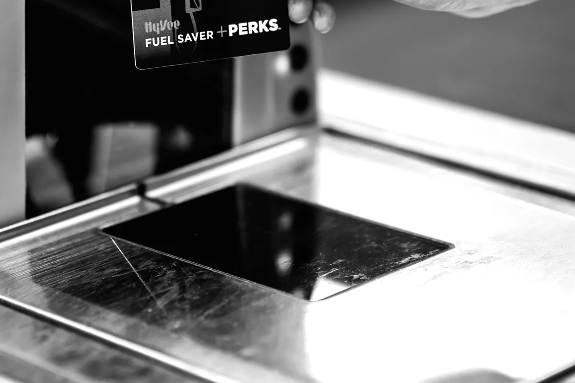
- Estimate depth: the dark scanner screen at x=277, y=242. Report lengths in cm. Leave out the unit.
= 107.5
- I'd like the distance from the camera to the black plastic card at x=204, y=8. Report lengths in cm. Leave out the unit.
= 106.2
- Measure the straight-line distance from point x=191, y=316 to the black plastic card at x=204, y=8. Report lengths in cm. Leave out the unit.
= 16.4
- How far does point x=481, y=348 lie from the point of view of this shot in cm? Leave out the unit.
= 95.7
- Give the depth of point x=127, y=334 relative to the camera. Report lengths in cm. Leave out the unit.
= 97.5
